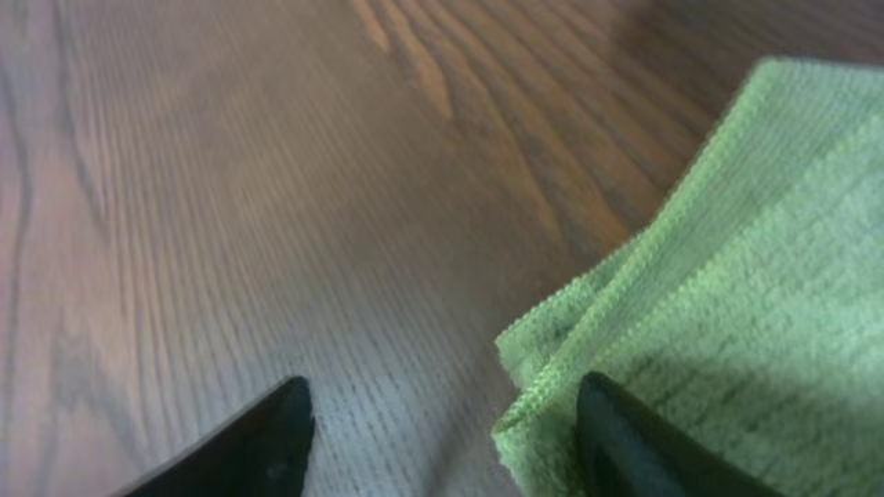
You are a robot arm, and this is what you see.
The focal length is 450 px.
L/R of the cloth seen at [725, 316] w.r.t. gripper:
Right
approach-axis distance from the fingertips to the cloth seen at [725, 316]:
1.9cm
